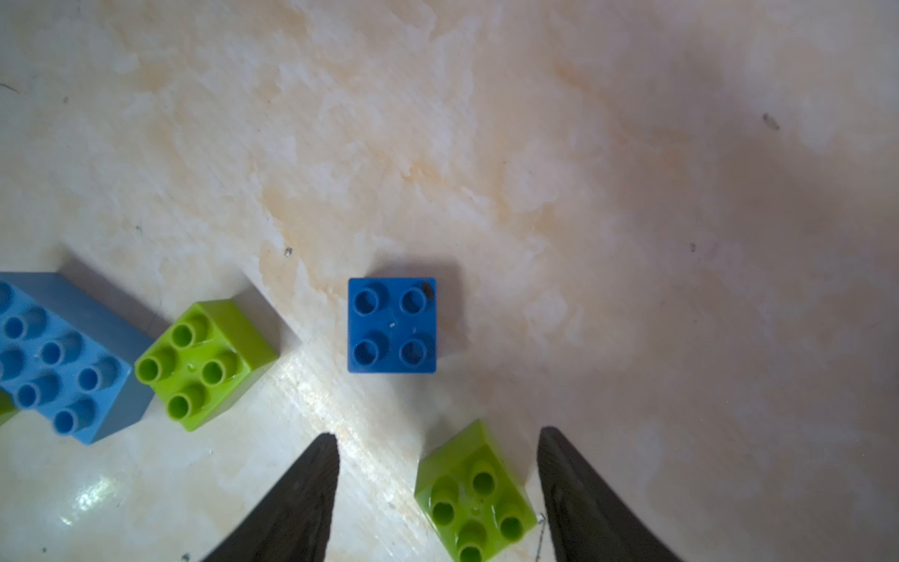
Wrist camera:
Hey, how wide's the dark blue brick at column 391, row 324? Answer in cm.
3.1 centimeters.
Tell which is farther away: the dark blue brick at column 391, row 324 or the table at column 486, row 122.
The table.
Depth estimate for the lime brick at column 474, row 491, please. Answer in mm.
102 millimeters.
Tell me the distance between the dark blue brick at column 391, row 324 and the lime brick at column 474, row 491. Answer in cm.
5.7 centimeters.
